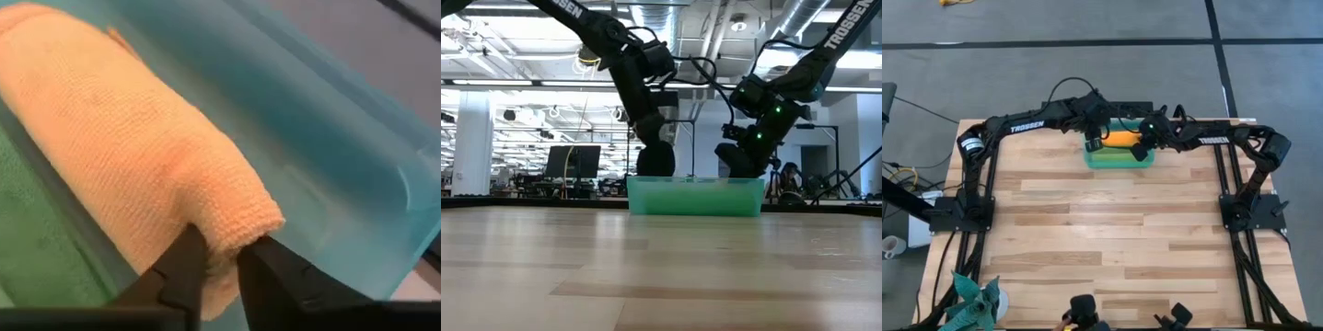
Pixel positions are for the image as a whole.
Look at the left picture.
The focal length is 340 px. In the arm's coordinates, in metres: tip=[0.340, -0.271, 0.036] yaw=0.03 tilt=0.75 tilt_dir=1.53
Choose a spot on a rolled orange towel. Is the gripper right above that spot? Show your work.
Rolled orange towel: at (120, 145)
Spot straight below the gripper: (217, 234)
Offset right in the image ≈ -0.034 m
Offset up in the image ≈ 0.032 m
Image right, in the arm's axes = (cos(yaw), sin(yaw)) = (cos(0.03), sin(0.03)) = (1.000, 0.030)
Image up, in the arm's axes = (-sin(yaw), cos(yaw)) = (-0.030, 1.000)
Move = offset right * image right + offset up * image up = -0.034 * (1.000, 0.030) + 0.032 * (-0.030, 1.000) = (-0.035, 0.031) m
Target = tip + move = (0.340, -0.271) + (-0.035, 0.031) = (0.305, -0.240) m
Length of the move = sqrt((-0.035)^2 + 0.031^2) = 0.047 m
Lined up (within 0.02 m)? 0.047 >= 0.02, so no
